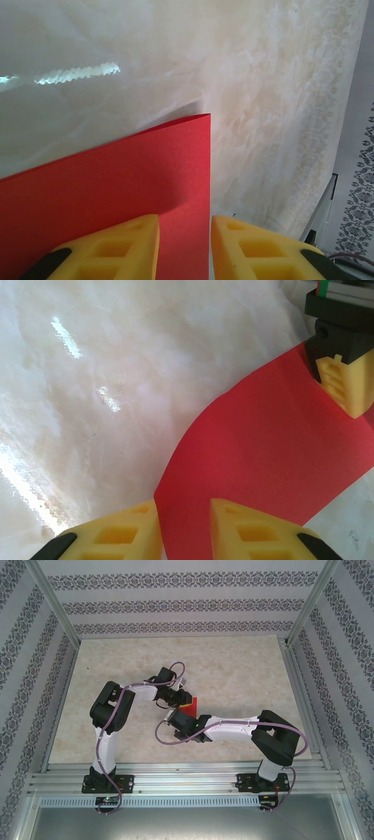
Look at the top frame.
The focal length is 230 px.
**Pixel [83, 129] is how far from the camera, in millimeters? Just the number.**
66

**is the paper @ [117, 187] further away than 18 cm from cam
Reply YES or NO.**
NO

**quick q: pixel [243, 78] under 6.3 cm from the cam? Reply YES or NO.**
NO

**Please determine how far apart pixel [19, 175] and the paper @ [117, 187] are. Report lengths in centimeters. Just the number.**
2.9

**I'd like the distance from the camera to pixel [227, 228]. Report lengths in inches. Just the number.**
3.0

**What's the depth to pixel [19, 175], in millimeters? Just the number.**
56

